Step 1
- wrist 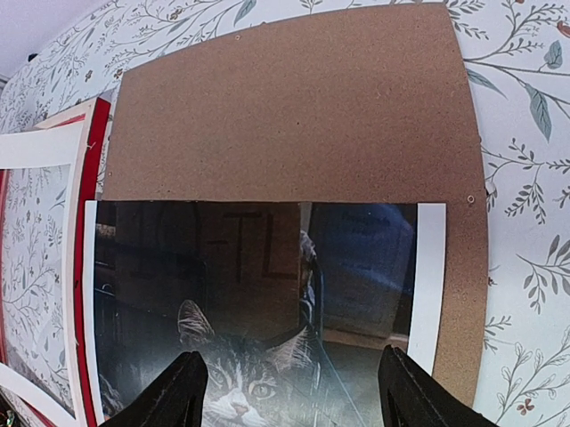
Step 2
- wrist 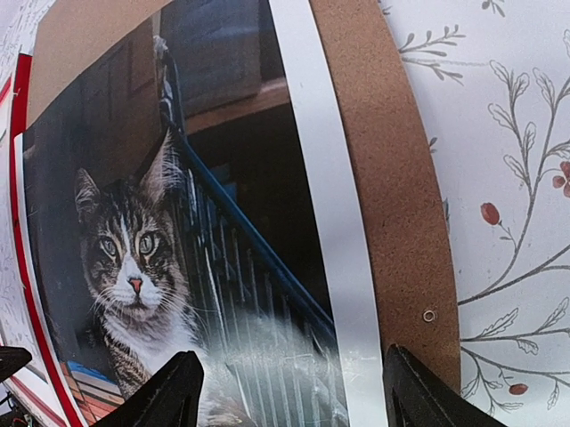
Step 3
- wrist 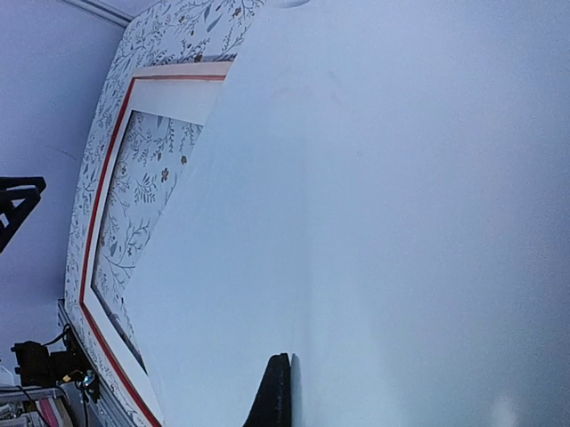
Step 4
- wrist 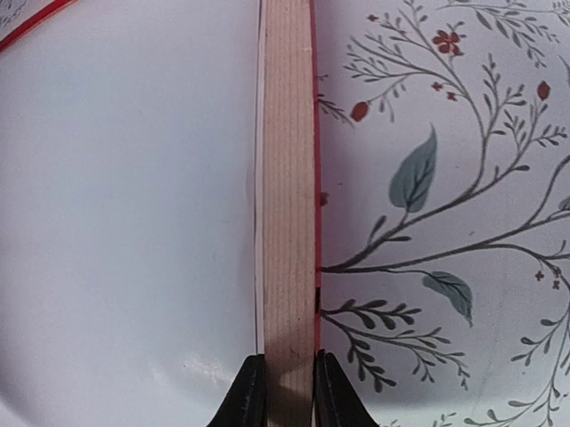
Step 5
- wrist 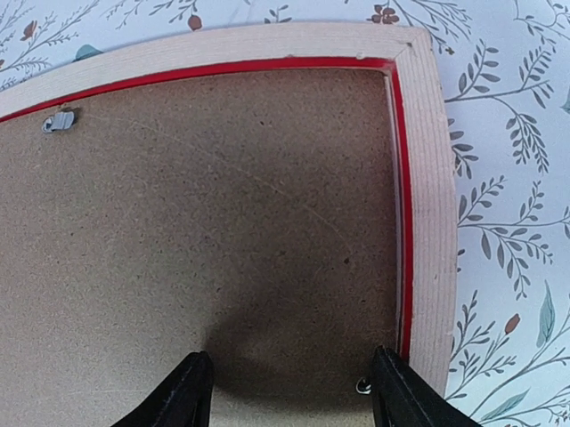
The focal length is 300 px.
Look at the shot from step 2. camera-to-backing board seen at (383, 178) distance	93 millimeters
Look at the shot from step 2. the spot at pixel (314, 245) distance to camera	103 millimeters
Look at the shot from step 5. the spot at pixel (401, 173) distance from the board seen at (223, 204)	59 millimeters
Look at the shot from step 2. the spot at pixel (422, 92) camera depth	90 millimeters
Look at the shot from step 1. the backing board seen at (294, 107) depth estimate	192 millimeters
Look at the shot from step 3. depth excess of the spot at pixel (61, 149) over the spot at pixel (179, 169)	249 millimeters
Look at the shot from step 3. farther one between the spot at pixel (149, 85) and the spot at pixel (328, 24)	the spot at pixel (149, 85)
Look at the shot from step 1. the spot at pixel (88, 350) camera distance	235 millimeters
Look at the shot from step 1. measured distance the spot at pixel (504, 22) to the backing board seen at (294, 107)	172 millimeters
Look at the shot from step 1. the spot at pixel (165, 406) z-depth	64 millimeters
